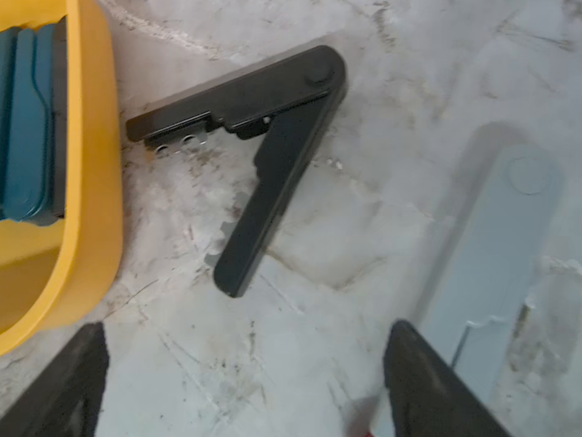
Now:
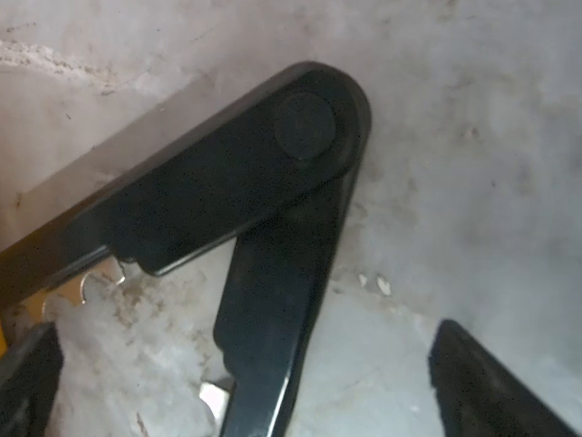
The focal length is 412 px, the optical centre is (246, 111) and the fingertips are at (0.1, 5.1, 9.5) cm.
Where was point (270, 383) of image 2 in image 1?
[276, 188]
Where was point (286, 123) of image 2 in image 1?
[310, 65]
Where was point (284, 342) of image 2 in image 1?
[286, 170]
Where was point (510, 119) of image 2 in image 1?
[409, 97]
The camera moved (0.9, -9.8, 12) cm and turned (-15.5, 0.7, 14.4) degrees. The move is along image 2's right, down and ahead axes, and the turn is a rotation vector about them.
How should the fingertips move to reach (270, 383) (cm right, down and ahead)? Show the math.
Same point in image 1: (276, 188)
Lens distortion: small
Without the rotation = (276, 188) rotated by (15.5, -0.7, -14.4) degrees = (275, 68)
Parallax in y = 68 − 383 = -315 px
Pixels from centre = 68 − 111 = -43 px
Depth = (focal length × move down − pixels from centre × move ahead) ÷ parallax = (412 × (-9.8) − (-43) × 12) ÷ (-315) = (-4037.6 − (-516)) ÷ (-315) = -3521.6 ÷ (-315) = 11.2 cm
Right of the camera ≈ 0.7 cm
Down from the camera ≈ 6.9 cm
Offset = (right, down, depth) − fingertips = (0.7, 6.9, 11.2) − (0.1, 5.1, 9.5) = (0.6, 1.8, 1.7) cm
Between the fingers? no
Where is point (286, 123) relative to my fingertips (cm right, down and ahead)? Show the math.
Same point in image 1: (310, 65)
Lens distortion: small
Without the rotation = (310, 65) rotated by (15.5, -0.7, -14.4) degrees = (280, -68)
Parallax in y = -68 − 123 = -191 px
Pixels from centre = -68 − 111 = -179 px
Depth = (focal length × move down − pixels from centre × move ahead) ÷ parallax = (412 × (-9.8) − (-179) × 12) ÷ (-191) = (-4037.6 − (-2148)) ÷ (-191) = -1889.6 ÷ (-191) = 9.9 cm
Right of the camera = (x − centre x) × depth ÷ focal length = (286 − 246) × 9.9 ÷ 412 = 1.0 cm
Down from the camera = (y − centre y) × depth ÷ focal length = (123 − 111) × 9.9 ÷ 412 = 0.3 cm
Offset = (right, down, depth) − fingertips = (1.0, 0.3, 9.9) − (0.1, 5.1, 9.5) = (0.9, -4.8, 0.4) cm
Between the fingers? no
